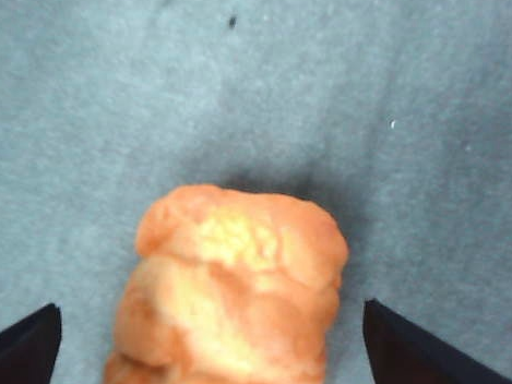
From the fingertips, the distance to the lumpy golden-orange bread loaf comes to 1.1 centimetres.
